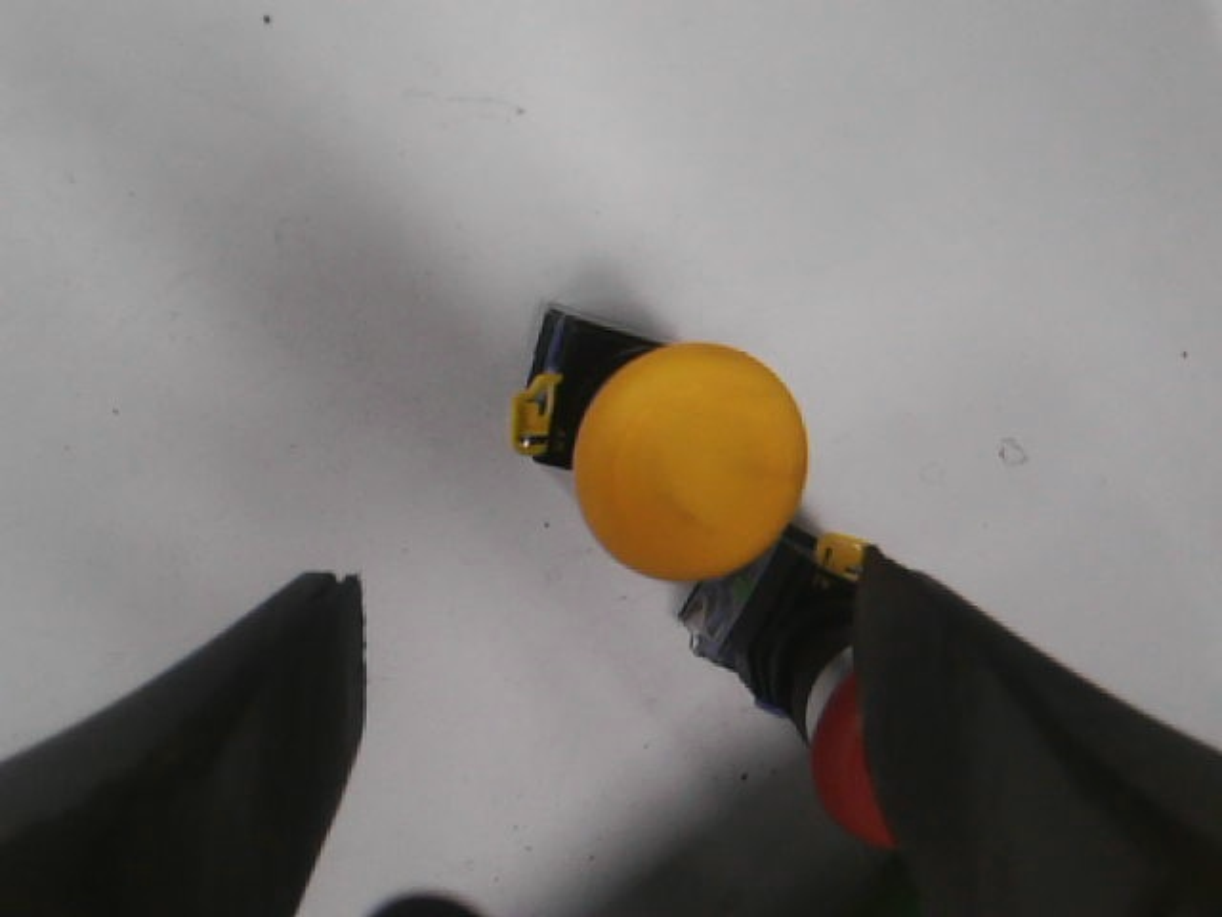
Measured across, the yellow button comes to 3.8 centimetres.
